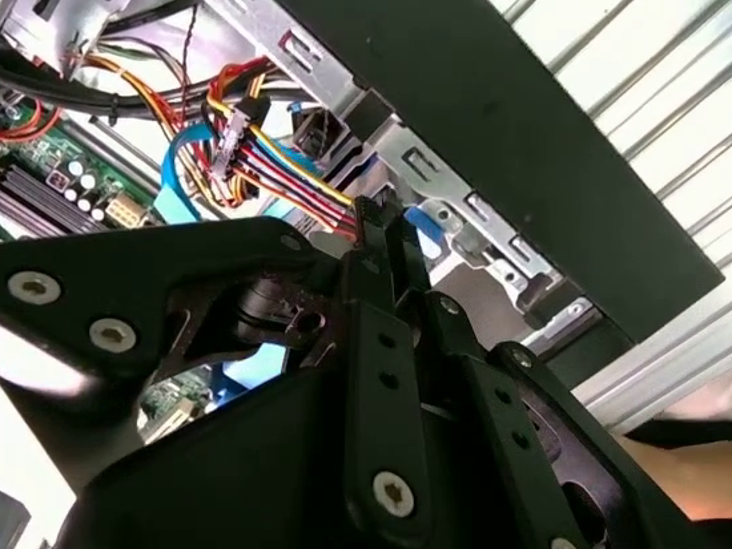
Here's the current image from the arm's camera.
Going by depth from the camera, is the spot at column 350, row 32 the nearer one relative to the spot at column 136, row 174? Answer yes or no.

Yes

How far does the camera sit from the spot at column 276, row 7? (in cm)

Approximately 13.2 centimeters

camera to the spot at column 360, row 368 distance pls
(in cm)

Approximately 8.3 centimeters

